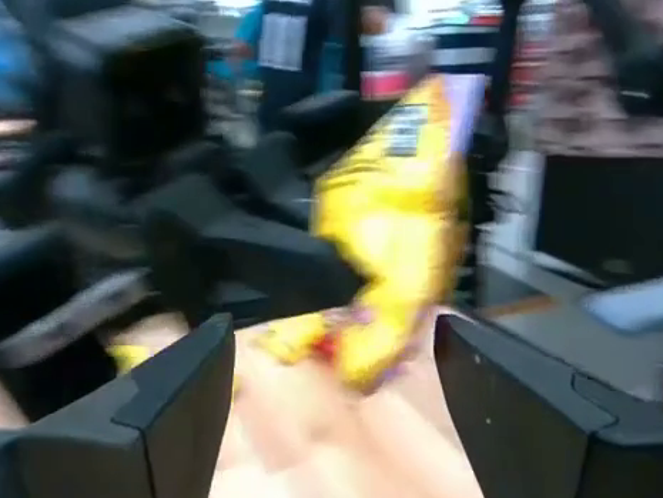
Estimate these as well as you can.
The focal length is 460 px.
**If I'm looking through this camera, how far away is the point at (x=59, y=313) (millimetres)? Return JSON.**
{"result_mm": 149}

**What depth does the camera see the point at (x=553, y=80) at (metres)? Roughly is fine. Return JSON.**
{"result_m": 2.38}

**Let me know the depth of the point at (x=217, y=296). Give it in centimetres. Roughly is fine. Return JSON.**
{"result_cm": 16}

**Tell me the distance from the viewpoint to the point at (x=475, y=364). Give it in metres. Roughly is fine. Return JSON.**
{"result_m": 0.09}

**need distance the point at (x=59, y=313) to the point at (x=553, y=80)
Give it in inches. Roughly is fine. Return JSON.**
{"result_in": 105}

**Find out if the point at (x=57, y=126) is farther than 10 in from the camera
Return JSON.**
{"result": false}

